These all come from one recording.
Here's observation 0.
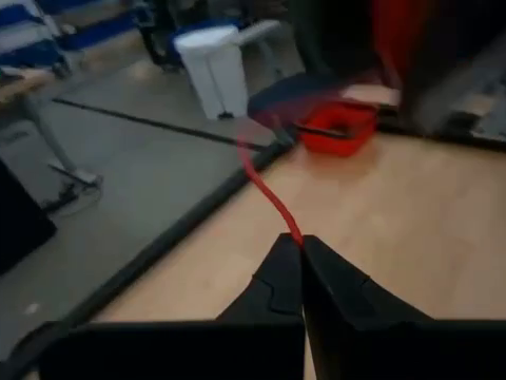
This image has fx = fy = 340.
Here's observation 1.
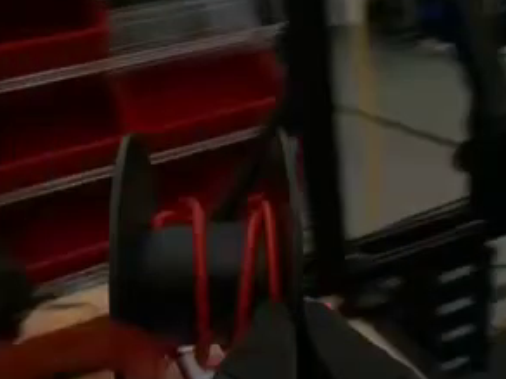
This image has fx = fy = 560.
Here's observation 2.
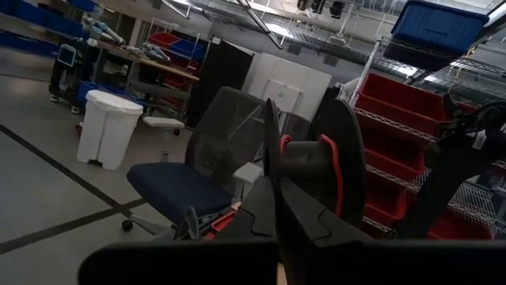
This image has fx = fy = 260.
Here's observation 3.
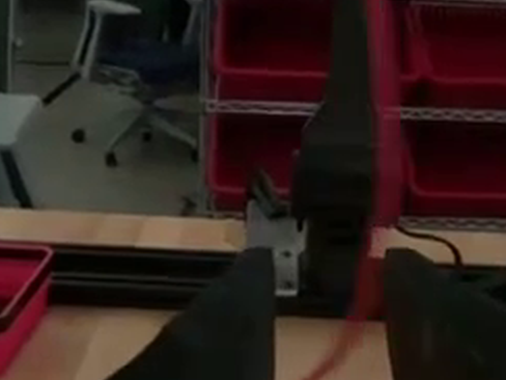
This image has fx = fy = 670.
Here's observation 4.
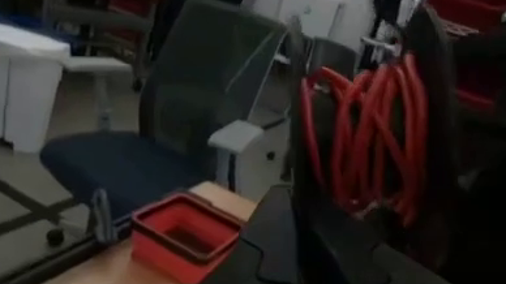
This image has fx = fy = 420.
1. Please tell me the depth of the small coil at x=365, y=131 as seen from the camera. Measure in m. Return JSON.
{"answer_m": 0.109}
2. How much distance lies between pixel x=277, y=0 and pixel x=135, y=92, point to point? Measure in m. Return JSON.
{"answer_m": 1.809}
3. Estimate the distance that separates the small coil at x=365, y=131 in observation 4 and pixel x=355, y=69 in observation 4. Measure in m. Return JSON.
{"answer_m": 3.355}
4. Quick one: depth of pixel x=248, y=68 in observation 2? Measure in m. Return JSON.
{"answer_m": 4.711}
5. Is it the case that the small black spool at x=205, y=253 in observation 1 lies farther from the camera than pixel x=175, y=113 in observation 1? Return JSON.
{"answer": false}
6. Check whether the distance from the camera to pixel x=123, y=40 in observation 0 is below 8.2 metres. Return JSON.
{"answer": true}
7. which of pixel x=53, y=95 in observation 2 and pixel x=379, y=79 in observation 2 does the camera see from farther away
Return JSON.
{"answer": "pixel x=53, y=95 in observation 2"}
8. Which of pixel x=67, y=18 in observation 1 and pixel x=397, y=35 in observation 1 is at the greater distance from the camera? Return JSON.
{"answer": "pixel x=397, y=35 in observation 1"}
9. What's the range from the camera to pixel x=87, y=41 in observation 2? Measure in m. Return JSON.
{"answer_m": 3.123}
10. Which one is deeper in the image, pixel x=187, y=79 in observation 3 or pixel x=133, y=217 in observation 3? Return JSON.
{"answer": "pixel x=187, y=79 in observation 3"}
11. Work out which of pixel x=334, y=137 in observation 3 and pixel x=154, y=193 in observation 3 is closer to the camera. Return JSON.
{"answer": "pixel x=334, y=137 in observation 3"}
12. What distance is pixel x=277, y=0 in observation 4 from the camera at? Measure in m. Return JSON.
{"answer_m": 4.484}
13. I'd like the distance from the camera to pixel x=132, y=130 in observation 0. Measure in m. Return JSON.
{"answer_m": 3.007}
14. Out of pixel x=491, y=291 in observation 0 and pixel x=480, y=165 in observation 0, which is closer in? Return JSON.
{"answer": "pixel x=491, y=291 in observation 0"}
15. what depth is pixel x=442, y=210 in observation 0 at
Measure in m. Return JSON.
{"answer_m": 0.435}
